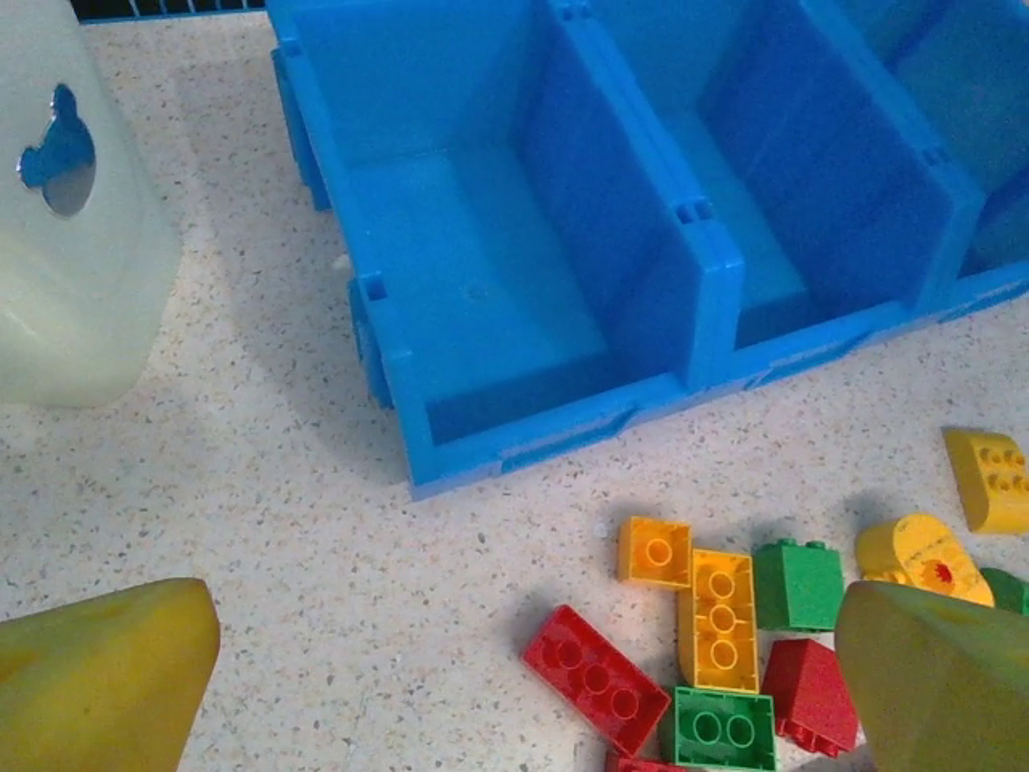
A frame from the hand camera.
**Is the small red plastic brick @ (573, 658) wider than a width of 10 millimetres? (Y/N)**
Y

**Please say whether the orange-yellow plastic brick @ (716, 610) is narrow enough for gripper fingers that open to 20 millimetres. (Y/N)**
N

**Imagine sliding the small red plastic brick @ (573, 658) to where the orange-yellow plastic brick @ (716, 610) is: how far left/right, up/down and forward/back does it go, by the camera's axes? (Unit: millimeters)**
72 millimetres right, 15 millimetres up, 19 millimetres forward

